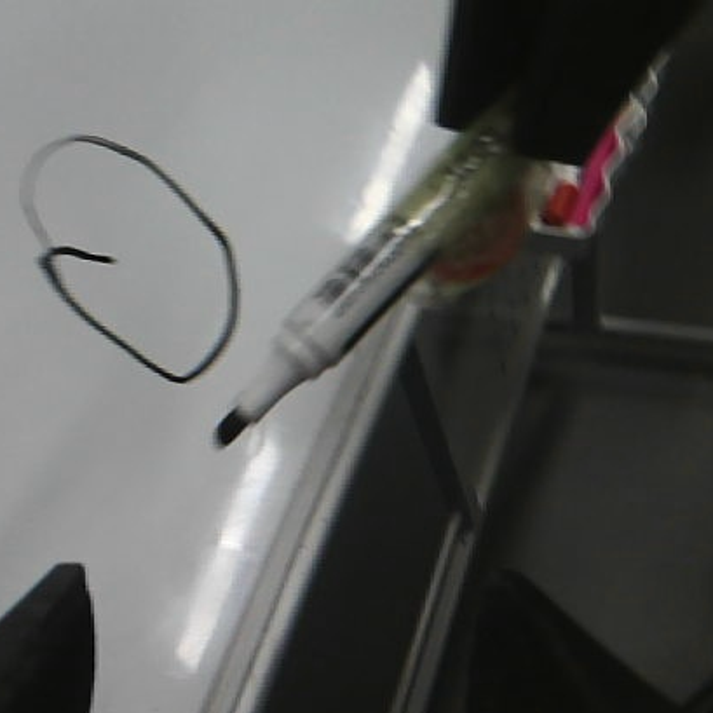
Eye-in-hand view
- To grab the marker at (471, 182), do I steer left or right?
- right
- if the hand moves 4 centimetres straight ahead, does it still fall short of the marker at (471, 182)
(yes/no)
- yes
